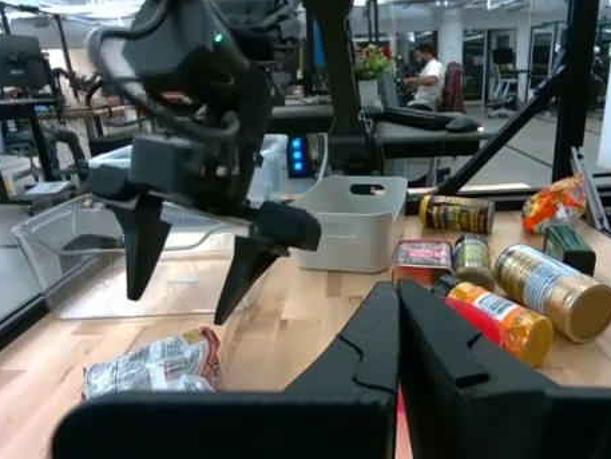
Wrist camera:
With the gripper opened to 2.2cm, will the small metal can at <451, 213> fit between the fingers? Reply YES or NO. NO.
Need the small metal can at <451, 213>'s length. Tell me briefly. It comes to about 11cm.
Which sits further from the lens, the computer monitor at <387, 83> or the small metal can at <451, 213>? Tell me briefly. My answer is the computer monitor.
